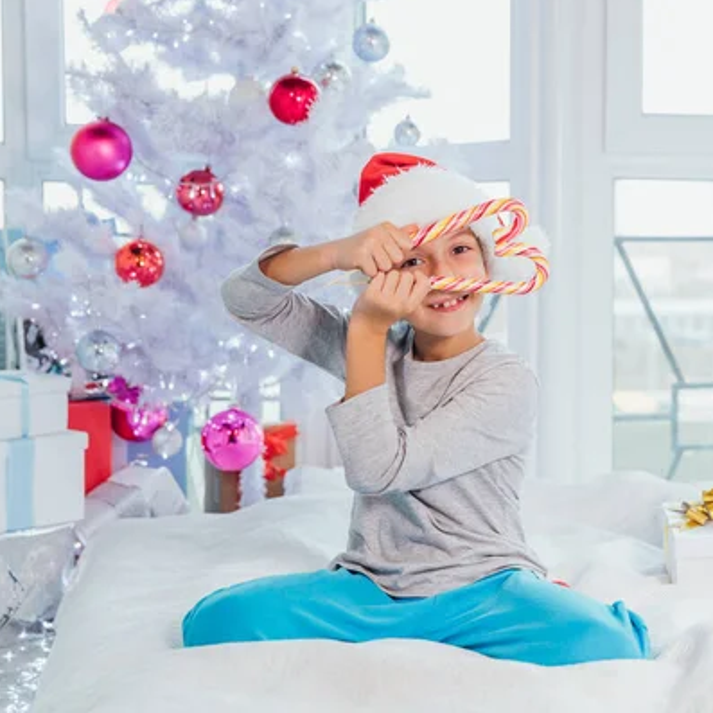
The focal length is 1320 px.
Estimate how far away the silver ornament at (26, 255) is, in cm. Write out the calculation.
Opposite edges: (5, 257), (48, 257)
Real size ≈ 8.3 cm
Size in the image = 48 − 5 = 43 px
Distance from the camera = focal length × real size / size in the image = 1320 × 8.3 / 43 = 254.8 cm
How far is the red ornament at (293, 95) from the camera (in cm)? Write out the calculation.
Opposite edges: (304, 76), (279, 121)
Real size ≈ 10.0 cm
Size in the image = √((304 − 279)² + (121 − 76)²) = 51 px
Distance from the camera = focal length × real size / size in the image = 1320 × 10.0 / 51 = 258.8 cm
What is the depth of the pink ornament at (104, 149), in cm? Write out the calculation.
Opposite edges: (69, 149), (133, 149)
Real size ≈ 12.3 cm
Size in the image = 133 − 69 = 64 px
Distance from the camera = focal length × real size / size in the image = 1320 × 12.3 / 64 = 253.7 cm
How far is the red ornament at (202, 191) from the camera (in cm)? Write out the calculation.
Opposite edges: (200, 168), (199, 216)
Real size ≈ 9.3 cm
Size in the image = √((200 − 199)² + (216 − 168)²) = 48 px
Distance from the camera = focal length × real size / size in the image = 1320 × 9.3 / 48 = 255.8 cm
